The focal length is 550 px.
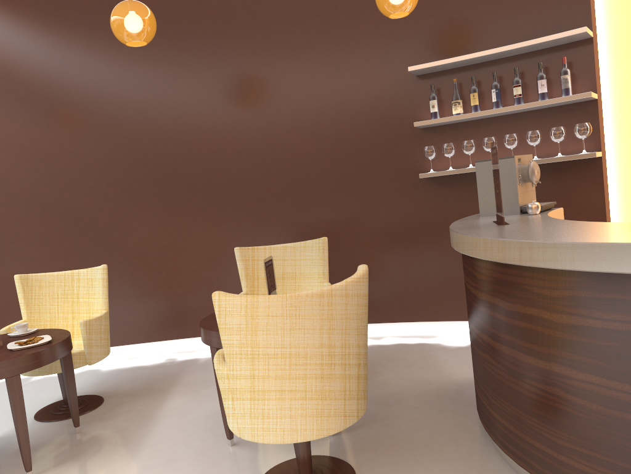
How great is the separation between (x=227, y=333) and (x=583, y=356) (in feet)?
4.45

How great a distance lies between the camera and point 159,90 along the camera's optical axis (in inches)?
202

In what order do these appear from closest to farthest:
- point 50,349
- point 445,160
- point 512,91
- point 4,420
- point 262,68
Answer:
point 50,349 → point 4,420 → point 512,91 → point 445,160 → point 262,68

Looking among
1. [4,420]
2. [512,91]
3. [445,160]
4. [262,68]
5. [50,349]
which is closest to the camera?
[50,349]

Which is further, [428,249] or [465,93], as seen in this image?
[428,249]

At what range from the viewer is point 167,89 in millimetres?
5123

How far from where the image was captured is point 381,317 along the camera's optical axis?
5.01 metres

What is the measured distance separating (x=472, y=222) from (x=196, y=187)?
9.75 ft

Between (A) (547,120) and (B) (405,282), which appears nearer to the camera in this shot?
(A) (547,120)

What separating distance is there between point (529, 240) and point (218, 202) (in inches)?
142

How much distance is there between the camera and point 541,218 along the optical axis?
2813mm

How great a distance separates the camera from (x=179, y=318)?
5.32 meters

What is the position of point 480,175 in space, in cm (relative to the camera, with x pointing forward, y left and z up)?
(331, -100, 37)

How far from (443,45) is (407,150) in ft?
2.95

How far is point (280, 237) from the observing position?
5.15m

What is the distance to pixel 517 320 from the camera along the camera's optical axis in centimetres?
225

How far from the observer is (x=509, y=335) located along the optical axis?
7.60 ft

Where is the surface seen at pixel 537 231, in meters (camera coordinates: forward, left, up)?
(2.28, -0.92, 0.02)

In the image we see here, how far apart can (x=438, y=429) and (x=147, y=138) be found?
12.2ft

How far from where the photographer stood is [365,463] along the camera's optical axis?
2738 mm

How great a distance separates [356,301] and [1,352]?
2148mm

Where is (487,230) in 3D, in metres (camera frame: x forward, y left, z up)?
(2.55, -0.80, 0.03)

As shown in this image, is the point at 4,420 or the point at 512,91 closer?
the point at 4,420
